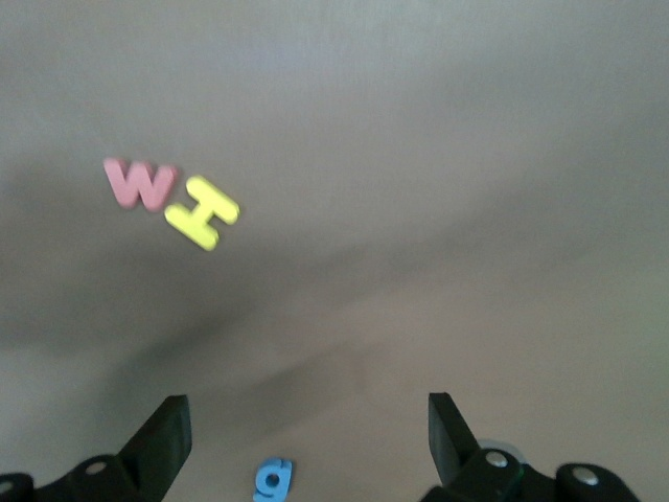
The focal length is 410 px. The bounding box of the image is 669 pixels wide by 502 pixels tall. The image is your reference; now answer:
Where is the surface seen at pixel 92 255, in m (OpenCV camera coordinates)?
(-0.142, 0.002, 0.233)

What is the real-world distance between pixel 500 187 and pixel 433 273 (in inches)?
2.58

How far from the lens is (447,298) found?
0.858 feet

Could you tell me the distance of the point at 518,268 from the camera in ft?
0.852

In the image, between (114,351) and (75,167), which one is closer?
(75,167)

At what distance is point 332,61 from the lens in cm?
21.4

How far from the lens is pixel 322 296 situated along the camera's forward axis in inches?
9.96

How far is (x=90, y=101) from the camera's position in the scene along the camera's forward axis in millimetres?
209

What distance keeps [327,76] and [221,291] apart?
0.452ft

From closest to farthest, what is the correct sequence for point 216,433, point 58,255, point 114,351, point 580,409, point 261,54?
point 261,54, point 58,255, point 114,351, point 216,433, point 580,409

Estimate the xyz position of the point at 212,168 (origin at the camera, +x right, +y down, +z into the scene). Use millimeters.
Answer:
(-69, -47, 225)

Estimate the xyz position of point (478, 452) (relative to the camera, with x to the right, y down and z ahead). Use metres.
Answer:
(0.039, 0.054, 0.109)

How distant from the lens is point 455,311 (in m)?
0.265

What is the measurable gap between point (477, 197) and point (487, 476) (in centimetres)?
17.7

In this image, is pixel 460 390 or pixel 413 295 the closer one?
pixel 413 295

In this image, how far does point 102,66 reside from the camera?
0.205 m

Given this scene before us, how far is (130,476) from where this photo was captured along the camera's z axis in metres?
0.108

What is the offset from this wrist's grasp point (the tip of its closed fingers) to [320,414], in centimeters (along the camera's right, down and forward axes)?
(-0.1, 5.2, 11.4)

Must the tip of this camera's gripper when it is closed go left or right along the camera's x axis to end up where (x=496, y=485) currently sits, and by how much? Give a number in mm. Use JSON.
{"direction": "right", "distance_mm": 48}

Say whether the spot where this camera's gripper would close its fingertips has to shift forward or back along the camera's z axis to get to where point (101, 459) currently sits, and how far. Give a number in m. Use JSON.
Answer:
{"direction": "back", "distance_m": 0.058}

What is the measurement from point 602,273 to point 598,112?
0.104m

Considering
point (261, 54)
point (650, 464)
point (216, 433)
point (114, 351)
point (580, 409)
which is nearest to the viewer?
point (261, 54)

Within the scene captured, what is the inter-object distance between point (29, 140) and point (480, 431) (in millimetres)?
339

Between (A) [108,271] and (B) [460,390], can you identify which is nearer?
(A) [108,271]

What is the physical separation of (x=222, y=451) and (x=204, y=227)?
16.2 cm

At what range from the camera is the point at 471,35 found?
21.6cm

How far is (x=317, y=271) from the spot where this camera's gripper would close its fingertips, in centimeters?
9.7
